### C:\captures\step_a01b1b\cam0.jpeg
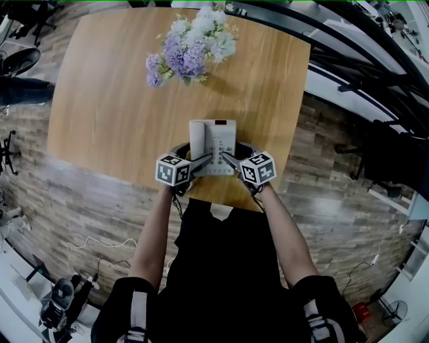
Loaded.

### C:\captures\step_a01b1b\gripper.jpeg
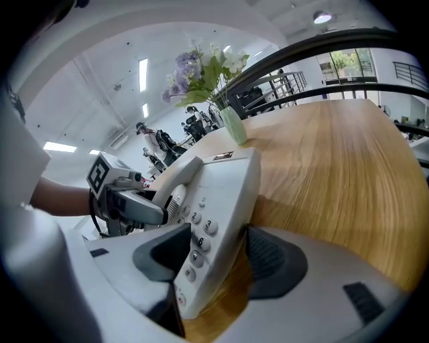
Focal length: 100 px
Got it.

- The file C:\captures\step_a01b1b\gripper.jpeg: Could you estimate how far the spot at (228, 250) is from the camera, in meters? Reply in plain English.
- I'd say 0.079 m.
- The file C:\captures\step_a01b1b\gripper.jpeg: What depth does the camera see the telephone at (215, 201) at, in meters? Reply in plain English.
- About 0.109 m.
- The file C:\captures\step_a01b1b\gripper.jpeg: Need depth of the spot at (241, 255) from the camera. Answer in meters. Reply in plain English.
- 0.099 m, roughly.
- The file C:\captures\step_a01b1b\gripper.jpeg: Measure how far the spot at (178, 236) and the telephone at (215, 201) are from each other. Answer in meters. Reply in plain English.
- They're about 0.052 m apart.
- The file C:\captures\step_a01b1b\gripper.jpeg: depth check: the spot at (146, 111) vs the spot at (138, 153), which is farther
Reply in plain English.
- the spot at (138, 153)
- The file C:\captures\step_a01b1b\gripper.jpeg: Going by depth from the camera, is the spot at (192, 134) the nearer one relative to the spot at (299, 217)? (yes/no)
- no
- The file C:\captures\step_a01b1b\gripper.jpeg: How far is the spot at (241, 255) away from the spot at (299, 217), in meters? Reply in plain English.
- Roughly 0.080 m in a straight line.
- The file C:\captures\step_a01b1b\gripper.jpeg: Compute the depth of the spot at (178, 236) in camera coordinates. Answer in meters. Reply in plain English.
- Somewhere near 0.071 m.
